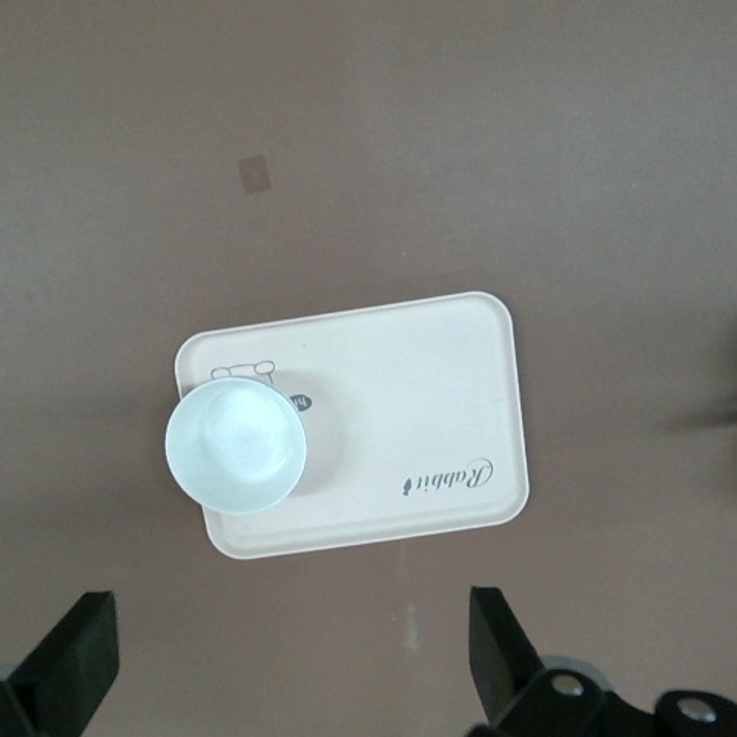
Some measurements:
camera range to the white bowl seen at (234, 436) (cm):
53.7
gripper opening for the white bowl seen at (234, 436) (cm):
11.9
